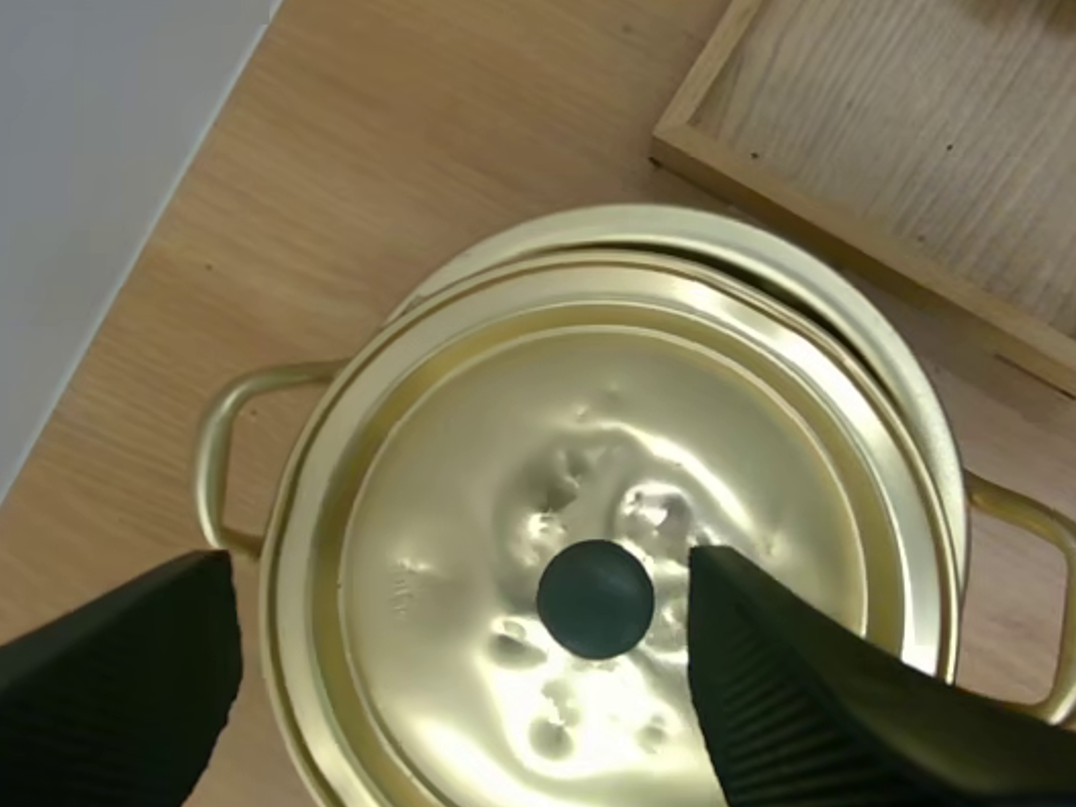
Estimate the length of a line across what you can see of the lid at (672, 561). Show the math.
Real span ≈ 16.8 cm
Endpoints: (268, 564), (946, 559)
Apparent span = √((946 - 268)² + (564 - 559)²) = 678 px
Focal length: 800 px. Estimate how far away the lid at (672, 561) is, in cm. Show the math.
Depth = focal length × real span / apparent span = 800 × 16.8 / 678 = 19.8 cm
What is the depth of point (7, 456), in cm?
28.8
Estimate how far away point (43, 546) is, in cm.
29.5
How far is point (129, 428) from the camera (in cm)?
29.2
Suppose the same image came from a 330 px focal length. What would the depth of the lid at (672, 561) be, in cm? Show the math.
Depth = focal length × real span / apparent span = 330 × 16.8 / 678 = 8.2 cm
